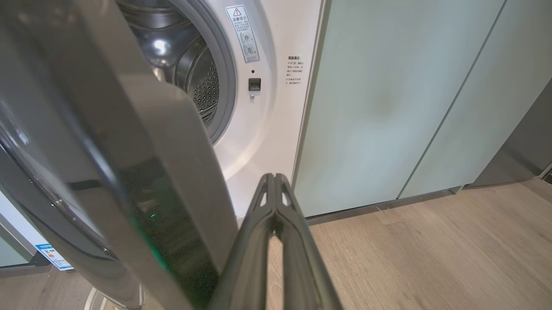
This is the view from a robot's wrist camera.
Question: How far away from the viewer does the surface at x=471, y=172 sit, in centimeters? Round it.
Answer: That's 80 cm.

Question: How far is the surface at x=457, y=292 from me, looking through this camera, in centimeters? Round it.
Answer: Somewhere near 56 cm.

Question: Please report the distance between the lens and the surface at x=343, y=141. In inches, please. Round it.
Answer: The surface at x=343, y=141 sits about 19 in away.

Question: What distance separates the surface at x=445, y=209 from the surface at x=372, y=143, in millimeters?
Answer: 597 mm

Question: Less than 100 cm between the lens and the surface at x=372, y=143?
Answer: Yes.

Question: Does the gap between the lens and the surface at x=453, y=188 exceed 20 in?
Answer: Yes.

